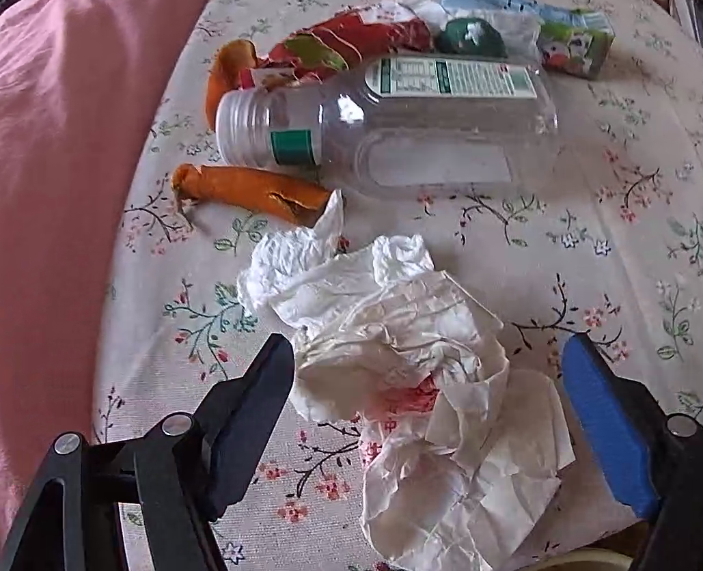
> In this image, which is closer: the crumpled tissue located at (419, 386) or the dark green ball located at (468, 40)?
The crumpled tissue is closest.
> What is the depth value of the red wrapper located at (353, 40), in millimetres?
Roughly 164 mm.
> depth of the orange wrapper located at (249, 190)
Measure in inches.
Its depth is about 7.5 in.
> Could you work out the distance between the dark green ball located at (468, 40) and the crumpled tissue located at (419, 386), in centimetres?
About 17.8 cm, straight-line.
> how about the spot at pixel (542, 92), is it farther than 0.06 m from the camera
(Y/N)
Y
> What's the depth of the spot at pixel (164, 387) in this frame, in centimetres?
It's roughly 16.5 cm from the lens.
